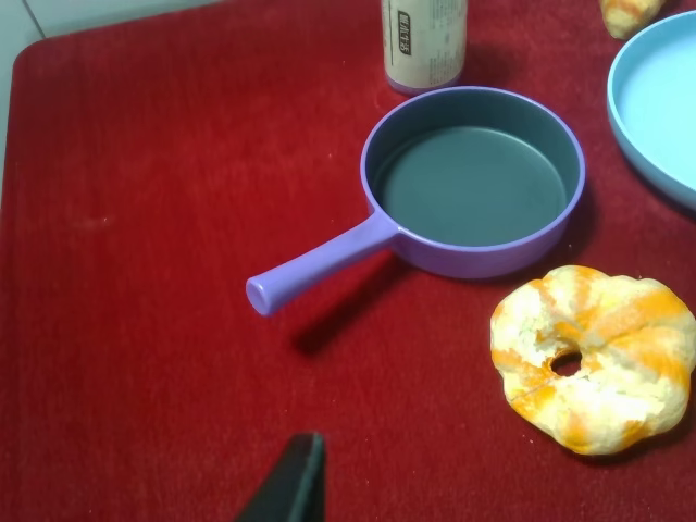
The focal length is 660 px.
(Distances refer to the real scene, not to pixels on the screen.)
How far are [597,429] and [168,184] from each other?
1.074ft

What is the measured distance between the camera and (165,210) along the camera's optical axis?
0.46m

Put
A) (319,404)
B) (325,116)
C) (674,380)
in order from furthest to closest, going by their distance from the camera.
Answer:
(325,116), (319,404), (674,380)

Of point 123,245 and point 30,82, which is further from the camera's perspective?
point 30,82

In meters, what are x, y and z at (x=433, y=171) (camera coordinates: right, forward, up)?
(0.049, 0.466, 0.070)

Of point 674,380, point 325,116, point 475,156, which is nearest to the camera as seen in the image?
point 674,380

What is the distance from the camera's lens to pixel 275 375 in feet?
1.27

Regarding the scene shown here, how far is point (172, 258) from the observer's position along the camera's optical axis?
440mm

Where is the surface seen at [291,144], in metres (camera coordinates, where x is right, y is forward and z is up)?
(-0.054, 0.493, 0.095)

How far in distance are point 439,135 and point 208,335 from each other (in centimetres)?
21.9

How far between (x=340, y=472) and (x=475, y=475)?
7.1 centimetres

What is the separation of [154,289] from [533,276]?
241 mm

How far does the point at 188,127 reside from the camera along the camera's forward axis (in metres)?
0.51

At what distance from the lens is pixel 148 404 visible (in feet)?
1.26

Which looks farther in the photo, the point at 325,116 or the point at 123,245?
the point at 325,116

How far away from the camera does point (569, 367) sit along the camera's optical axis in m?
0.38

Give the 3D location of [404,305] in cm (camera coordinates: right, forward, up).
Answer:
(2.5, 41.0, -2.1)

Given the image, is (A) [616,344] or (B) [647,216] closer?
(A) [616,344]

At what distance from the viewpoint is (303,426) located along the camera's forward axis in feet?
1.22

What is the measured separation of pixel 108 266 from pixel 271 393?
0.489 ft

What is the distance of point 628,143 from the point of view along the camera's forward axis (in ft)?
1.46

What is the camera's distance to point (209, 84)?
537mm

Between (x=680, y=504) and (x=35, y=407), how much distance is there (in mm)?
355
